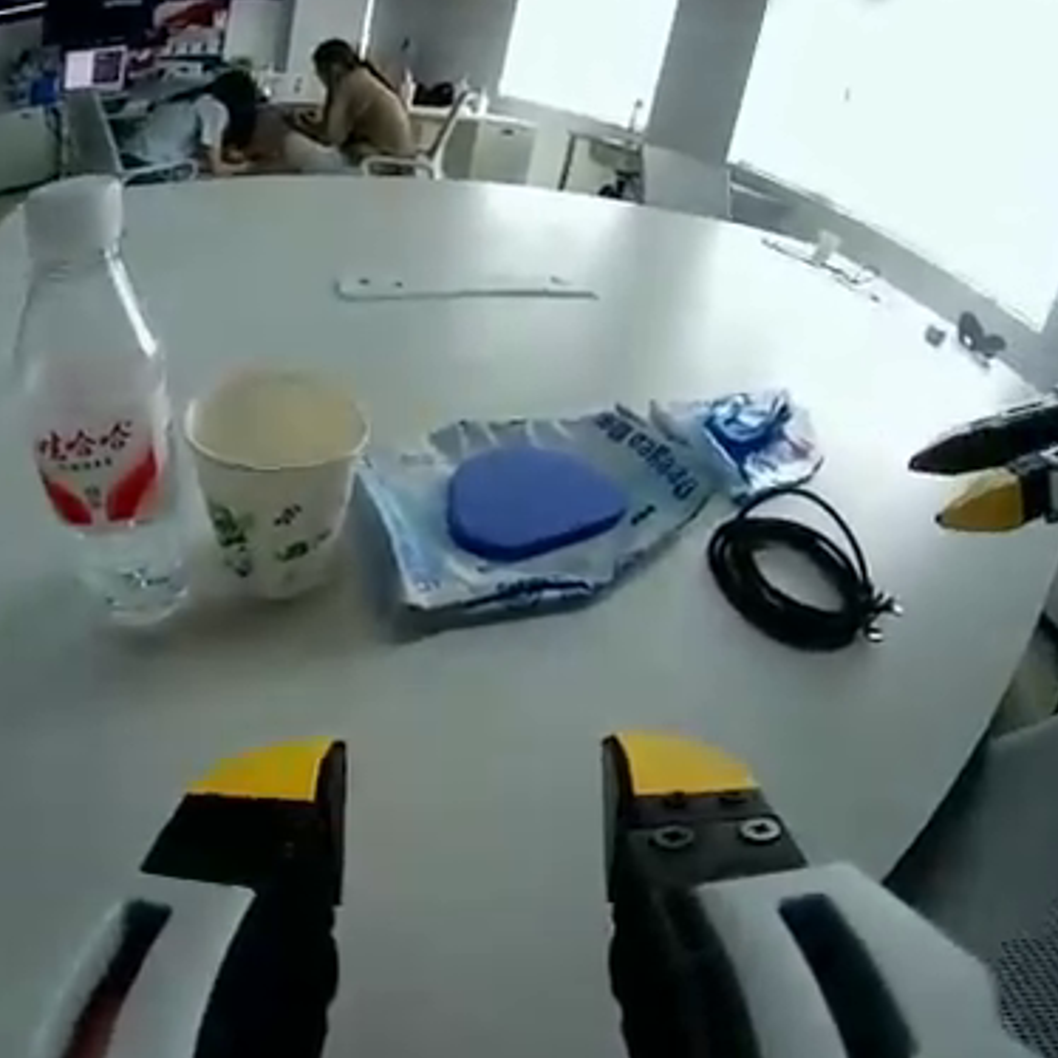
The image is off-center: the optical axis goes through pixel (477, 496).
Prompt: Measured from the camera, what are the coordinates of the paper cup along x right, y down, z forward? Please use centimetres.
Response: (-7.0, -0.1, 19.9)

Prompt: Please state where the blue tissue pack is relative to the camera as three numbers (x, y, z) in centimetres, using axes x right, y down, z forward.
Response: (21.3, -3.8, 41.7)

